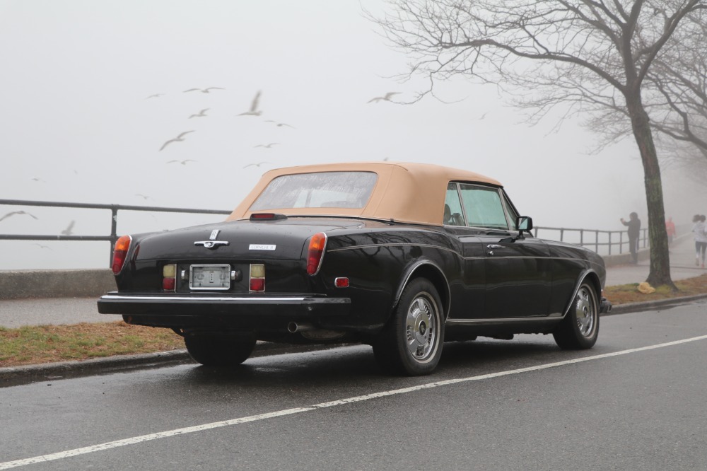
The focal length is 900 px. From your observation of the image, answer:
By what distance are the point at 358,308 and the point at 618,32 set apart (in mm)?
15259

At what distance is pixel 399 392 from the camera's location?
20.1 feet

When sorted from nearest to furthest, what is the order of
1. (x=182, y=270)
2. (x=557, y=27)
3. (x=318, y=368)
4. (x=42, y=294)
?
(x=182, y=270) → (x=318, y=368) → (x=42, y=294) → (x=557, y=27)

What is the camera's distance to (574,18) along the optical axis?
60.6ft

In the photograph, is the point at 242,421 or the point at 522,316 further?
the point at 522,316

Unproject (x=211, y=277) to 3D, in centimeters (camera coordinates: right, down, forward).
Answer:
(-98, 29, 623)

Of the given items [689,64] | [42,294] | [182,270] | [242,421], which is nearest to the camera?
[242,421]

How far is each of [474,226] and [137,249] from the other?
291 centimetres

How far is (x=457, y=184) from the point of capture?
7812mm

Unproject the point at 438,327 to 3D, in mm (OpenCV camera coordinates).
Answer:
(661, 710, 7004)

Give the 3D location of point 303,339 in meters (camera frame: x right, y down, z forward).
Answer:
(-0.35, 0.72, 6.26)

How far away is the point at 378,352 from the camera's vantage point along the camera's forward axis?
21.9 feet

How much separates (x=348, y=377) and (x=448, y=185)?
1.89 m

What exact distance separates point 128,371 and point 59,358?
1.88 feet

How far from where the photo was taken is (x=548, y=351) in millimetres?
9031

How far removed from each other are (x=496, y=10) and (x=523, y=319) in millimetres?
11059

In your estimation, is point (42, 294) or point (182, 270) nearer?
point (182, 270)

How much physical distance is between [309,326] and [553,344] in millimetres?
4534

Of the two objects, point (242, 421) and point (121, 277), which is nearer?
point (242, 421)

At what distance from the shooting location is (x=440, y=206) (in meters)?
7.42

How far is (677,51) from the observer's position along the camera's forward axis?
82.3ft

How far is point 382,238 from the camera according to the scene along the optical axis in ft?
21.2

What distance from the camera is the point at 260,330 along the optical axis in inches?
240
